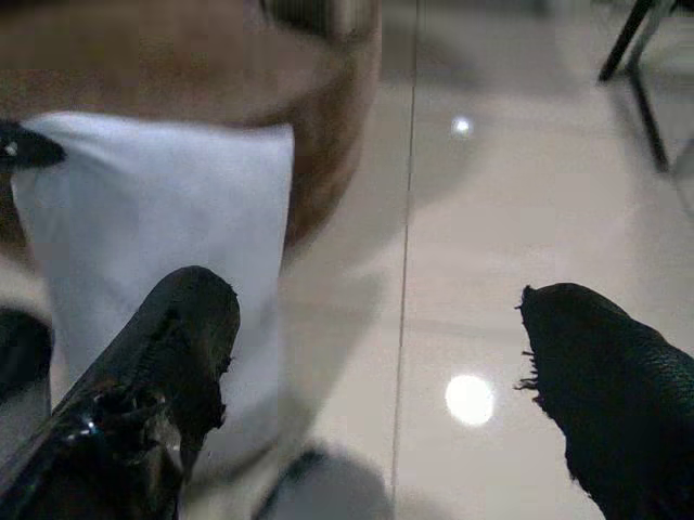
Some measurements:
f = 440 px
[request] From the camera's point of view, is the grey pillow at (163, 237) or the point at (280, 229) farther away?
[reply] It would be the point at (280, 229).
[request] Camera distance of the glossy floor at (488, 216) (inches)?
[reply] Depth: 33.9 inches.
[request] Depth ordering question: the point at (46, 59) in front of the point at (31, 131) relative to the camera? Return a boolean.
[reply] False
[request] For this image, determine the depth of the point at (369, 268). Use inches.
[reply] About 31.0 inches.
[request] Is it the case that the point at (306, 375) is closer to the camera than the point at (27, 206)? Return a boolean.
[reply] False
